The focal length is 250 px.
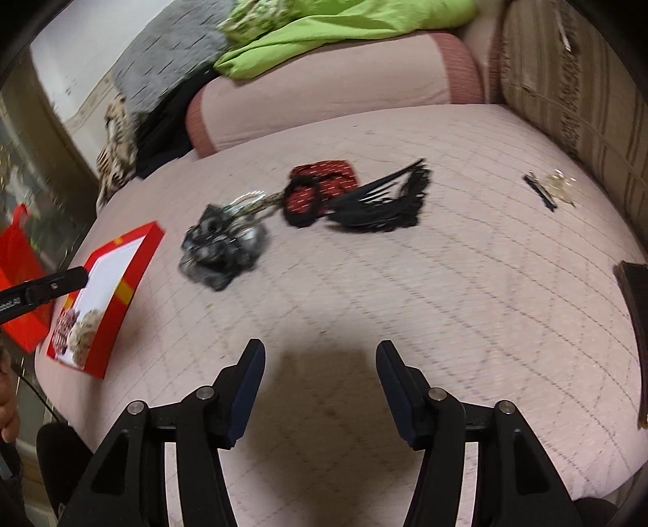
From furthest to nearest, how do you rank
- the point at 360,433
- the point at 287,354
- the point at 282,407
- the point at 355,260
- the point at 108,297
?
the point at 108,297
the point at 355,260
the point at 287,354
the point at 282,407
the point at 360,433

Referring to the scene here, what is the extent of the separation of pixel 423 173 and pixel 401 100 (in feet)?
1.390

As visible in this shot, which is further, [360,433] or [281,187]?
[281,187]

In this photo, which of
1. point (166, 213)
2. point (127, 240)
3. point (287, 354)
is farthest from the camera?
point (166, 213)

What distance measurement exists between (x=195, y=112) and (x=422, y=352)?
753 mm

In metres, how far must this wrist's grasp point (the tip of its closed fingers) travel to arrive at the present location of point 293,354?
0.052

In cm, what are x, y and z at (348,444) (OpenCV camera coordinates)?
(1.7, 9.8, 12.6)

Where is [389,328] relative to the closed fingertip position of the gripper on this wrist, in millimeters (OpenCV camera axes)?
(47, -3, 35)

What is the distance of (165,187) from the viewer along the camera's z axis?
0.514 m

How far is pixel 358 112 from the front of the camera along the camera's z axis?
47.2 cm

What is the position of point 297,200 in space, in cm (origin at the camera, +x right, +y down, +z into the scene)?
(-2.3, -8.3, 25.0)

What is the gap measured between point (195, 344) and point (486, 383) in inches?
9.07

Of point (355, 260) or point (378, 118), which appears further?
point (378, 118)

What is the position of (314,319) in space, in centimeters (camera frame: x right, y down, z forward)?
(-0.4, 3.0, 18.7)

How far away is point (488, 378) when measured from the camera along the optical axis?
0.118 m

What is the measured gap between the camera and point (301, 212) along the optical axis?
0.252 m

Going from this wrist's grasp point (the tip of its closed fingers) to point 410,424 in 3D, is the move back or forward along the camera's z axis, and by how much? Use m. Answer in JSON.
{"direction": "back", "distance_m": 0.063}

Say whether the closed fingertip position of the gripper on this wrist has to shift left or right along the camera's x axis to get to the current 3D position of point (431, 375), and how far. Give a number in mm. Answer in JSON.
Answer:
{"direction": "right", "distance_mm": 68}

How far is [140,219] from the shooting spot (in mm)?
445

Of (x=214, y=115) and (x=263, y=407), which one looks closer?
(x=263, y=407)

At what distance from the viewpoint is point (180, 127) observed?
57.7cm

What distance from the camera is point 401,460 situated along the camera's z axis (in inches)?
4.34

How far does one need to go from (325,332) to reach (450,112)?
479mm

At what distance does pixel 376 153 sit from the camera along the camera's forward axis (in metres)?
0.307

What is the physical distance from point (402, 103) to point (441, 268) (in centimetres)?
47.7

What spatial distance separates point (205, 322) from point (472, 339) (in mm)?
222

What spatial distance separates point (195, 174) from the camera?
19.04 inches
